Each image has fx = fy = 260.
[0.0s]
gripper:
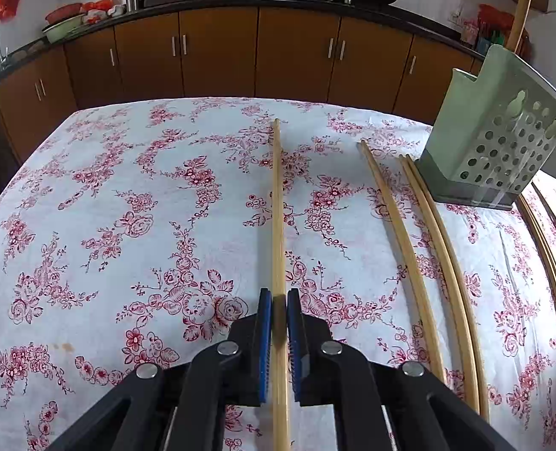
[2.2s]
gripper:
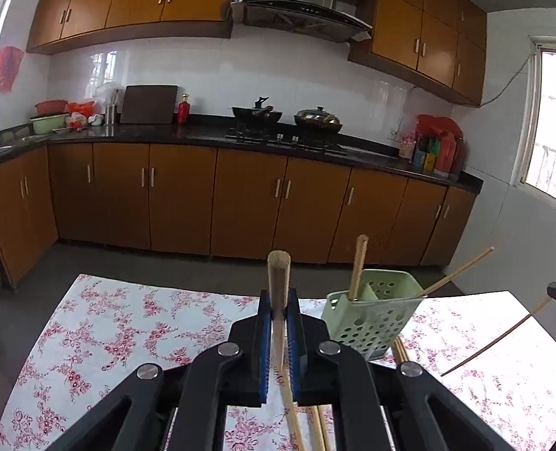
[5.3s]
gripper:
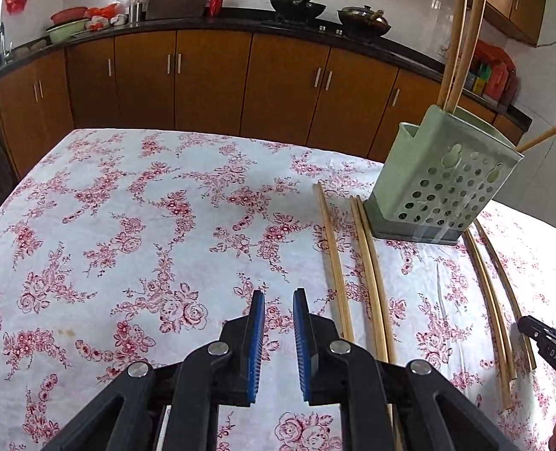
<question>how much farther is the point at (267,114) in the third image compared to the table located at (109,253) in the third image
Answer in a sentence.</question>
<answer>Relative to the table located at (109,253) in the third image, the point at (267,114) in the third image is further back by 1127 millimetres.</answer>
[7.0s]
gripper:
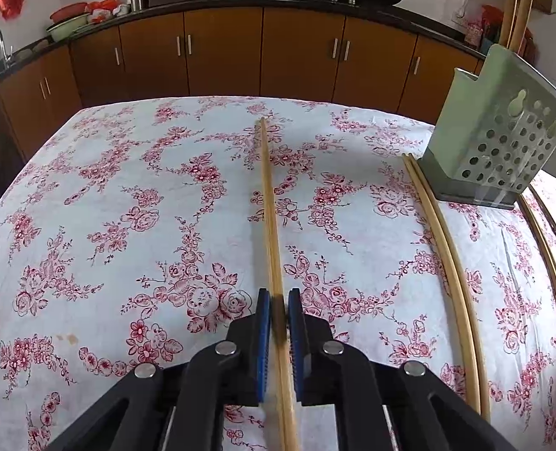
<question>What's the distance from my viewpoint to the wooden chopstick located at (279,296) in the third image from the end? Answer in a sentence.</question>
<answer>From the lens, the wooden chopstick located at (279,296) in the third image from the end is about 112 millimetres away.</answer>
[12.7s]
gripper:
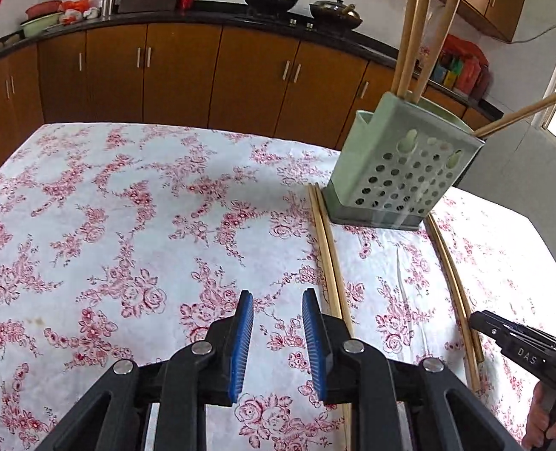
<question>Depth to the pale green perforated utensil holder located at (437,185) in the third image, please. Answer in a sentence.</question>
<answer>Seen from the camera, the pale green perforated utensil holder located at (437,185) in the third image lies at a depth of 204 millimetres.</answer>
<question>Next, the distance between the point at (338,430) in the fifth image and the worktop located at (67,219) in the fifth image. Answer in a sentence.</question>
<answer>distance from the point at (338,430) in the fifth image to the worktop located at (67,219) in the fifth image is roughly 274 millimetres</answer>
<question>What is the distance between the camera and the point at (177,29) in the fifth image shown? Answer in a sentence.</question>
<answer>The camera sees the point at (177,29) in the fifth image shown at a depth of 917 millimetres.</answer>
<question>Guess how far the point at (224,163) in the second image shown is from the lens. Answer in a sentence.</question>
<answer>From the lens, the point at (224,163) in the second image shown is about 1344 millimetres away.</answer>
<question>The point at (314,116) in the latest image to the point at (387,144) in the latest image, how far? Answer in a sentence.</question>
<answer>The 3D distance between the point at (314,116) in the latest image and the point at (387,144) in the latest image comes to 1281 millimetres.</answer>
